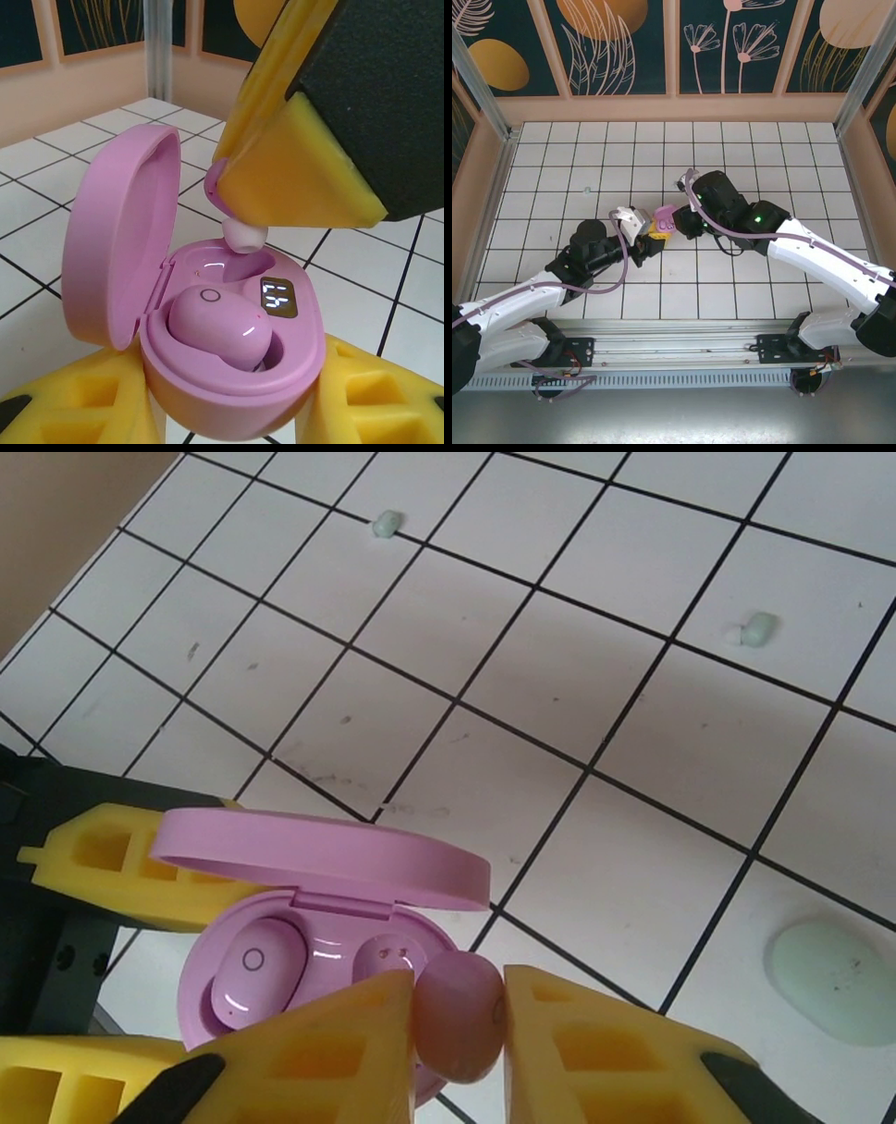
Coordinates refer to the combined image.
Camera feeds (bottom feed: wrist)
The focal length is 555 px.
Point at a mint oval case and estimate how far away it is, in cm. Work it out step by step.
Position in the image: (834, 977)
Endpoints: (809, 1019), (869, 945)
Span in pixels = √((869 - 809)² + (1019 - 945)²) = 95 px
True span ≈ 4.3 cm
Depth = focal length · true span / span in pixels = 555 · 4.3 / 95 = 25.1 cm
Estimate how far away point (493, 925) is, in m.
0.32
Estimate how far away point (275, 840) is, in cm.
8.1
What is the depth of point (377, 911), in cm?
11.4
